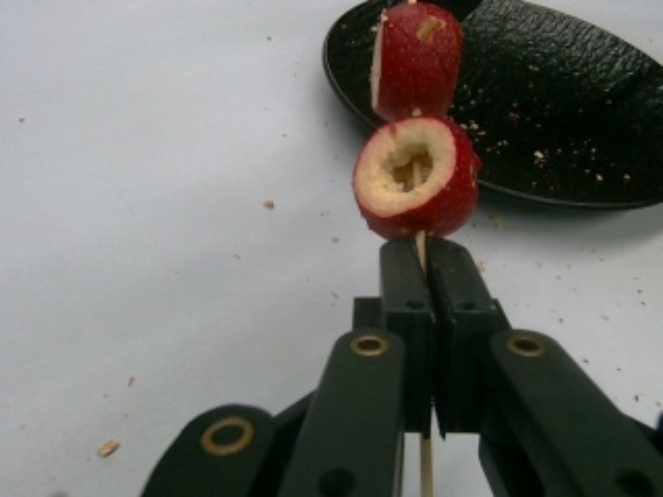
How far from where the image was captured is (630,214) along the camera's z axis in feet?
0.66

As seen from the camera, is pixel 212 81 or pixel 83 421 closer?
pixel 83 421

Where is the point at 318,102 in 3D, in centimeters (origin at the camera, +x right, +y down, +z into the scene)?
(-0.7, -7.8, 24.1)

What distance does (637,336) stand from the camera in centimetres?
15.8

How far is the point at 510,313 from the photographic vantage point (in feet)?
0.53

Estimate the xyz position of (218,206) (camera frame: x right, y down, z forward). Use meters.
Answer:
(-0.045, -0.017, 0.188)

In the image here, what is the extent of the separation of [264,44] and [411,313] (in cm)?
24.8

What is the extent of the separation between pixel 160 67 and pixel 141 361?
0.17 meters

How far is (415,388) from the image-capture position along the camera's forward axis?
0.08 meters

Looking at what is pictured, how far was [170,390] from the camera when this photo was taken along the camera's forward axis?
0.454ft

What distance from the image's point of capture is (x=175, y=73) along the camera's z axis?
0.817 feet

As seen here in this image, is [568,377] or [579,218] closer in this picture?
[568,377]

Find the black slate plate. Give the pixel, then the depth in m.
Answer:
(597, 114), 0.238 m

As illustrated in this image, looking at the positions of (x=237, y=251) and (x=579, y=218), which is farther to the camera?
(x=579, y=218)

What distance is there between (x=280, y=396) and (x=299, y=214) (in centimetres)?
7.7

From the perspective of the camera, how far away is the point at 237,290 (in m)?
0.16

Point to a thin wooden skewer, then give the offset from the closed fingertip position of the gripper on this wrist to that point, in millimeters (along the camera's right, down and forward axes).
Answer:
(419, 249), offset (-1, -7, -17)

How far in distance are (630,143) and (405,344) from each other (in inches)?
8.52

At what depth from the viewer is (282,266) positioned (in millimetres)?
171
